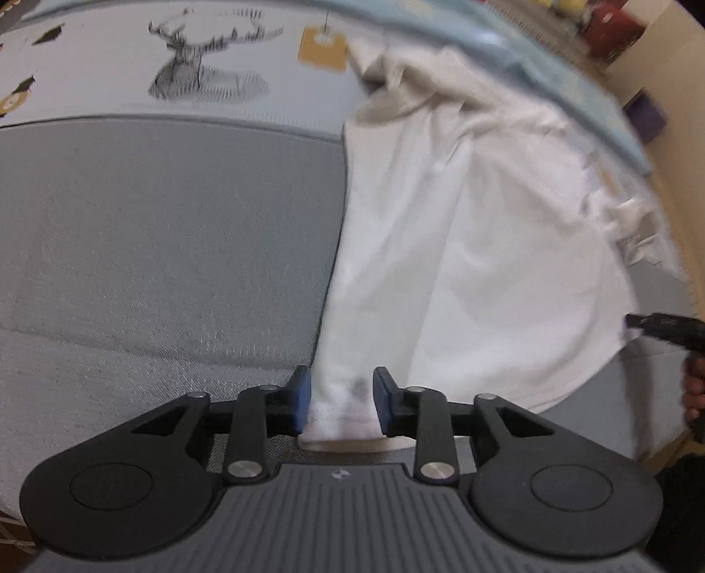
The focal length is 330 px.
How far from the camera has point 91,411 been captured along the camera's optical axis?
0.492ft

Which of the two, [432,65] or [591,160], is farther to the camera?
[591,160]

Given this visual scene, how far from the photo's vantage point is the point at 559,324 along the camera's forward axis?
0.881 feet

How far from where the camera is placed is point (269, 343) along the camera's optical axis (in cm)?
20.3

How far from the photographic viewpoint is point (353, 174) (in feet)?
0.879

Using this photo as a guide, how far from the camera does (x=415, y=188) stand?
11.04 inches

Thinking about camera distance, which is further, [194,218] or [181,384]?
[194,218]

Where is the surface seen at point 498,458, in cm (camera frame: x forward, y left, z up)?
(6.1, -3.4, -3.6)

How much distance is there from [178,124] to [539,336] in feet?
1.229

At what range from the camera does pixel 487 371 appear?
0.231 meters

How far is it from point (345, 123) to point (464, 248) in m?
0.167

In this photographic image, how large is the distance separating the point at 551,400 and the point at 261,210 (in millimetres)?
302

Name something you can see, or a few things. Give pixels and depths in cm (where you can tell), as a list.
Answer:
- deer drawing [198, 66]: 27.0 cm
- white shirt [476, 246]
- yellow tag [321, 46]: 34.3 cm

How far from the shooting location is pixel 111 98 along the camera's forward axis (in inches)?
8.86

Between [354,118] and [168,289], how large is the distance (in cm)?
24.1

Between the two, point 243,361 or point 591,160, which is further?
point 591,160

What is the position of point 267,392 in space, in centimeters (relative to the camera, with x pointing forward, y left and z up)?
(10.1, 2.5, -3.2)

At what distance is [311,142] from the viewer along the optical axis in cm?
27.2
